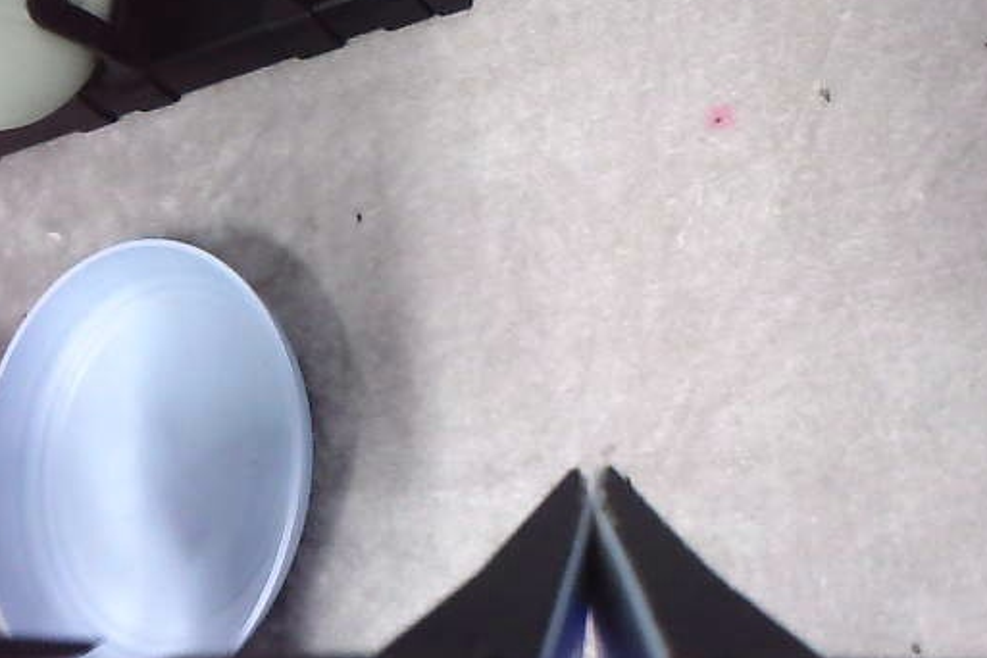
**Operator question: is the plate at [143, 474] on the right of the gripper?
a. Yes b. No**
b

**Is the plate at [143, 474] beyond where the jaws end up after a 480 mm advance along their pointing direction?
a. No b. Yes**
a

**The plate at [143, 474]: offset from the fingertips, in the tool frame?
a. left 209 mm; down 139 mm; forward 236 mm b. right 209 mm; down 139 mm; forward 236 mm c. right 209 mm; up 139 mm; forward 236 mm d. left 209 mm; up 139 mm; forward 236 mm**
a

